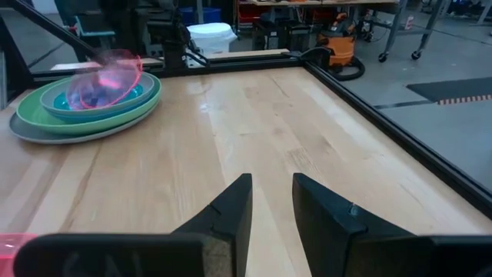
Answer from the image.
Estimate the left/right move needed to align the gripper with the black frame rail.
27.5 centimeters to the right
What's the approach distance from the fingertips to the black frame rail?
about 19.8 centimeters
